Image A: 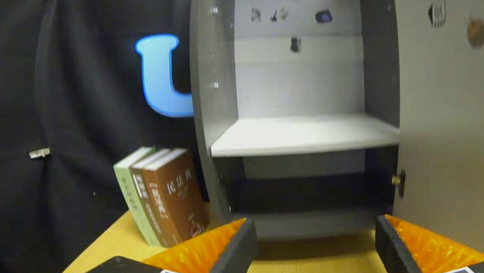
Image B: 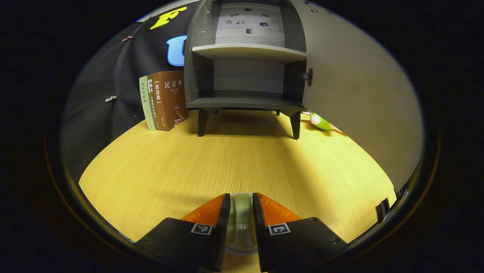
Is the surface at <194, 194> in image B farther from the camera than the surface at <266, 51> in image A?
No

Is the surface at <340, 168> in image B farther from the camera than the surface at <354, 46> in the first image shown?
No

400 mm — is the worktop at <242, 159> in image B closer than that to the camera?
Yes

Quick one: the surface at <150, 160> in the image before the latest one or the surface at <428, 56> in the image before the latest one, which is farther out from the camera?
surface at <150, 160> in the image before the latest one

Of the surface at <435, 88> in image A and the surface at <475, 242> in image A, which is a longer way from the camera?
surface at <435, 88> in image A

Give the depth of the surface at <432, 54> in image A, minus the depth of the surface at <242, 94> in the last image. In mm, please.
-185

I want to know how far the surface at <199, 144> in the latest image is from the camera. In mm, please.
343

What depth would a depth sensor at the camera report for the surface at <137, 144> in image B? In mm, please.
323

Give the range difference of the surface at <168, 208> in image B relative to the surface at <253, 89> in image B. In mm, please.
-367

